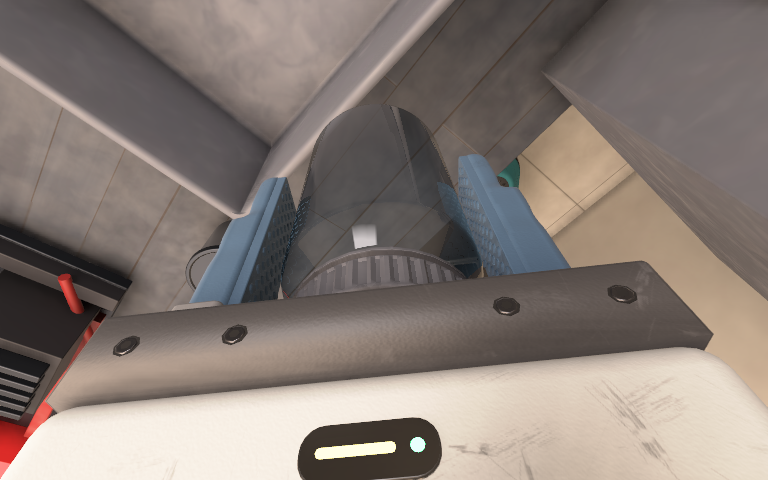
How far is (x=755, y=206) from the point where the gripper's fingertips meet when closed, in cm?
22.5

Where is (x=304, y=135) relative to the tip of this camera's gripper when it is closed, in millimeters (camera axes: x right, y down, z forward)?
(-73, -79, 216)

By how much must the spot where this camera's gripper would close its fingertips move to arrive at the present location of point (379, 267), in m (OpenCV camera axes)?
(0.003, 0.029, -0.062)

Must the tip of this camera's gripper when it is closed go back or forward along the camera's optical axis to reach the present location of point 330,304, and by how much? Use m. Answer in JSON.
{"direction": "back", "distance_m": 0.086}

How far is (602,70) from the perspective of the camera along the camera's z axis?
0.397m

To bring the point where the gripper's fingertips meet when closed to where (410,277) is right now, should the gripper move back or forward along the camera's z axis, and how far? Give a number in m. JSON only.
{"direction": "back", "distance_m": 0.066}

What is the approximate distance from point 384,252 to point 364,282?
0.013m

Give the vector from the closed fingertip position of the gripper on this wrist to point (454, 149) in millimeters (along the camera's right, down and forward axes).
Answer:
(104, -107, 393)

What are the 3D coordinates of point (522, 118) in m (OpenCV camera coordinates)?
(0.188, -0.165, 0.533)

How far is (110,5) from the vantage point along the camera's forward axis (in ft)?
1.416

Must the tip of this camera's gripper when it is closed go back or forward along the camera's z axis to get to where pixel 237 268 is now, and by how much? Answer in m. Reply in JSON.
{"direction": "back", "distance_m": 0.052}

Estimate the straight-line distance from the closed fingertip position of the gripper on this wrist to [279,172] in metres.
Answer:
0.234

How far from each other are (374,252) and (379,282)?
0.50 inches

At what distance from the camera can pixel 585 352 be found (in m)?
0.063

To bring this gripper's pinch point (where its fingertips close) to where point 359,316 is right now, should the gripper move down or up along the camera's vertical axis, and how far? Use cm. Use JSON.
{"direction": "down", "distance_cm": 3.6}

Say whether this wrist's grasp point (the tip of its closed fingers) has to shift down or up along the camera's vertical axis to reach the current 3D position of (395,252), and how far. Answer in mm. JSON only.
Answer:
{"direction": "down", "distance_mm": 25}

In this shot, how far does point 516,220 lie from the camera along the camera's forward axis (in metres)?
0.114

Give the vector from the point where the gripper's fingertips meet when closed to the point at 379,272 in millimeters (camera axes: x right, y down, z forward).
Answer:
(3, 30, -64)

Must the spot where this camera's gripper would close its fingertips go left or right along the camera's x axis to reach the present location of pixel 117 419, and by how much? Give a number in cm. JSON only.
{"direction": "left", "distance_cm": 3.7}

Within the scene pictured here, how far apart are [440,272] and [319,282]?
0.032 meters
